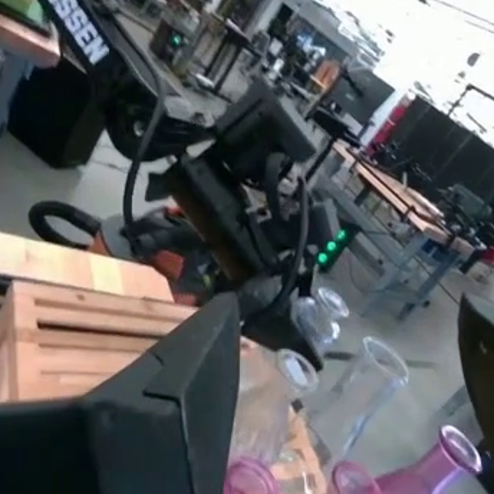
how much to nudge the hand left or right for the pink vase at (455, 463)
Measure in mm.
About 92 millimeters right, I think.
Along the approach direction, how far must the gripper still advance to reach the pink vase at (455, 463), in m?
0.142 meters along the approach axis.
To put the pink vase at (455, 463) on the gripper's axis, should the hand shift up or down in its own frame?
It's down in the gripper's frame.
